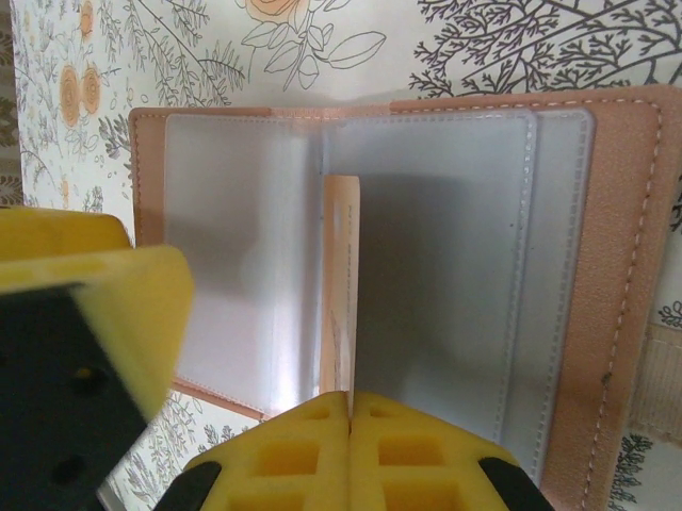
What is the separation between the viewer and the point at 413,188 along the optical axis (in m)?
0.103

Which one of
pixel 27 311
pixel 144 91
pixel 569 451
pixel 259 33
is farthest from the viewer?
pixel 144 91

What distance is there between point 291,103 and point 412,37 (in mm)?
47

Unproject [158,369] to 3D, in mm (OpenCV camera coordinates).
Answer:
(-40, 25, 90)

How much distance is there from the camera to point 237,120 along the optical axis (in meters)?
0.130

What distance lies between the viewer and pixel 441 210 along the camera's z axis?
99mm

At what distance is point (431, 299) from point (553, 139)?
0.045 metres

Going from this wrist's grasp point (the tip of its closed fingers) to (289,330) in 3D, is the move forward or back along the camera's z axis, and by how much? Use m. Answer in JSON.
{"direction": "forward", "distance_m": 0.041}

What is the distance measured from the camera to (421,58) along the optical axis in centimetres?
10.3

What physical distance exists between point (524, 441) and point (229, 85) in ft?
0.489

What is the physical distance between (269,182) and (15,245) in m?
0.079

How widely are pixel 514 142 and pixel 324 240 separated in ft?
0.193

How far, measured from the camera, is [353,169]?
0.115 metres

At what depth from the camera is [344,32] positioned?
117 mm

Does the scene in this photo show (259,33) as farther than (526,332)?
Yes

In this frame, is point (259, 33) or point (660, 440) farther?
point (259, 33)

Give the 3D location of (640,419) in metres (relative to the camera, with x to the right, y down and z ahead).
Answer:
(0.058, 0.032, 0.080)

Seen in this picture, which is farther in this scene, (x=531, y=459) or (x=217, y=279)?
(x=217, y=279)

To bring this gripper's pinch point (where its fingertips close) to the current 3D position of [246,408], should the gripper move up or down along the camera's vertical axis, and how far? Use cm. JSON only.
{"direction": "down", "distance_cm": 2.1}

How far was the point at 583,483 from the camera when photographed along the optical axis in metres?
0.088

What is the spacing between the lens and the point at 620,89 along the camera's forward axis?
0.250 ft

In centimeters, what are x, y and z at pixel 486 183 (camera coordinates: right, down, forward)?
(3.1, -1.6, 9.2)

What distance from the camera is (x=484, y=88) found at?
93mm

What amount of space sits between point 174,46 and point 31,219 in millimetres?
99

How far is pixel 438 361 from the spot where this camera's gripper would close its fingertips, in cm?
2.7

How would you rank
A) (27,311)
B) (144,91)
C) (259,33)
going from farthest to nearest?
(144,91) → (259,33) → (27,311)

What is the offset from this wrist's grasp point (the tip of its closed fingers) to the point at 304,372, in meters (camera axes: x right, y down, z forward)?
(-0.015, 0.003, 0.046)
